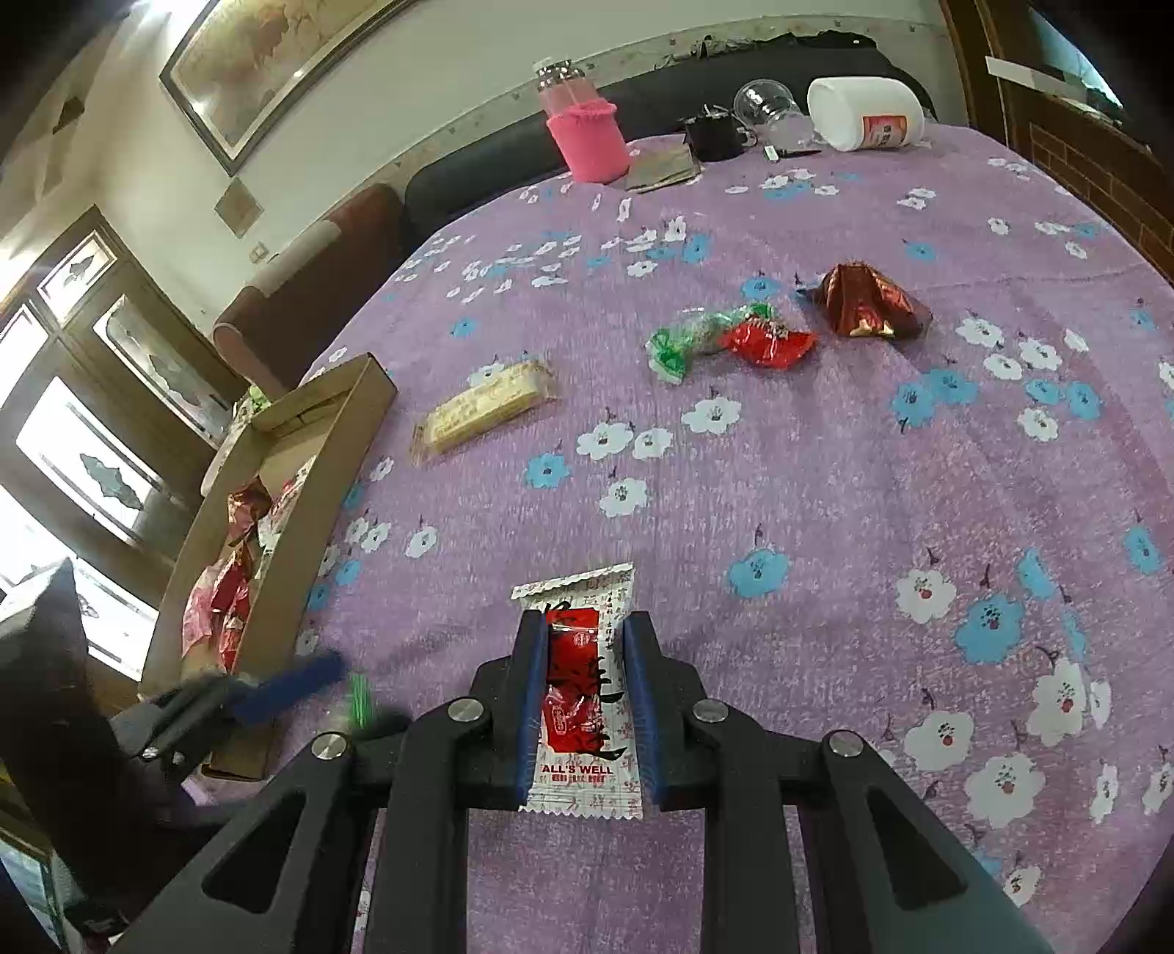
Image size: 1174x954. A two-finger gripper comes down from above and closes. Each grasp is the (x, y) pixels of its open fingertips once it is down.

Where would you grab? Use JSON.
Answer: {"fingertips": [[827, 349], [920, 284]]}

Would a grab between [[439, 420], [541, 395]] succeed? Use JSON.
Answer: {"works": false, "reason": "too_narrow"}

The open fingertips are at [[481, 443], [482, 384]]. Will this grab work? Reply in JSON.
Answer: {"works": true}

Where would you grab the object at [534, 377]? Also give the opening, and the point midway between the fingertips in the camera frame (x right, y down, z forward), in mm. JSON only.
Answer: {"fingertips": [[485, 452], [486, 374]], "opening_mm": 74, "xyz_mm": [-54, -56, 251]}

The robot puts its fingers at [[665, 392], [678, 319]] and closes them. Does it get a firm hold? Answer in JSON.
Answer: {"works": true}

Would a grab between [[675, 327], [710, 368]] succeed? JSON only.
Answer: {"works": true}

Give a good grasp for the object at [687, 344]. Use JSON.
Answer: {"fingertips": [[664, 318], [712, 385]]}

